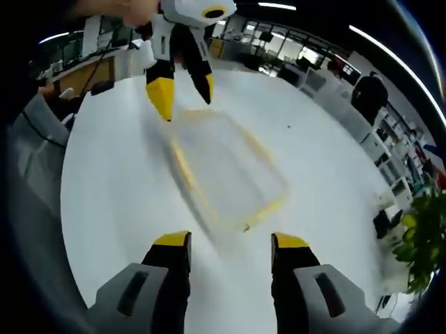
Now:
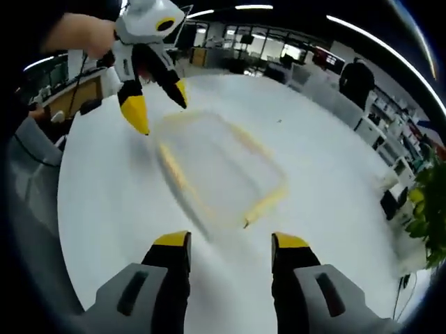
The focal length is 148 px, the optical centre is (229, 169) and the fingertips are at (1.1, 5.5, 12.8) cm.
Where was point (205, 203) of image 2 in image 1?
[210, 204]
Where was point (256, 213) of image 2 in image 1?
[257, 219]
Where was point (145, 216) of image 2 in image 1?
[150, 210]
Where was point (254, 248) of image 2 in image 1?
[253, 251]
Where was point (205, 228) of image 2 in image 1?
[208, 228]
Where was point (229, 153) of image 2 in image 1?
[238, 157]
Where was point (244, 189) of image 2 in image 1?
[248, 194]
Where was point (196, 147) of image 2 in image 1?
[207, 148]
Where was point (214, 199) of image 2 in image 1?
[219, 202]
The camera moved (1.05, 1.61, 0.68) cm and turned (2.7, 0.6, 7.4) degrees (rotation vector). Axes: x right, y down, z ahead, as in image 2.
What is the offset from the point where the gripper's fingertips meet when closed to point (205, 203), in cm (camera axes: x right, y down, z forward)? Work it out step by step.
Match in image 1: (210, 204)
Lens distortion: small
Without the rotation = (210, 204) rotated by (-2.7, -0.6, -7.4) degrees = (213, 214)
Parallax in y = 214 - 203 = 11 px
Pixels from centre = 214 - 169 = 45 px
Depth = (focal length * move down - pixels from centre * move ahead) / parallax = (148 * 1.61 - 45 * 0.68) / 11 = (238.28 - 30.6) / 11 = 207.68 / 11 = 18.9 cm
Right of the camera: about -3.1 cm
Down from the camera: about 4.5 cm
From the fingertips = (right, down, depth) - fingertips = (-3.1, 4.5, 18.9) - (1.1, 5.5, 12.8) = (-4.2, -1.0, 6.1) cm
Between the fingers? no
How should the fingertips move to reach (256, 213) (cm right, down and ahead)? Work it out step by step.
Match in image 1: (257, 219)
Lens distortion: small
Without the rotation = (257, 219) rotated by (-2.7, -0.6, -7.4) degrees = (263, 223)
Parallax in y = 223 - 213 = 10 px
Pixels from centre = 223 - 169 = 54 px
Depth = (focal length * move down - pixels from centre * move ahead) / parallax = (148 * 1.61 - 54 * 0.68) / 10 = (238.28 - 36.72) / 10 = 201.56 / 10 = 20.2 cm
Right of the camera: about 3.9 cm
Down from the camera: about 6.3 cm
From the fingertips = (right, down, depth) - fingertips = (3.9, 6.3, 20.2) - (1.1, 5.5, 12.8) = (2.8, 0.8, 7.4) cm
Between the fingers? no
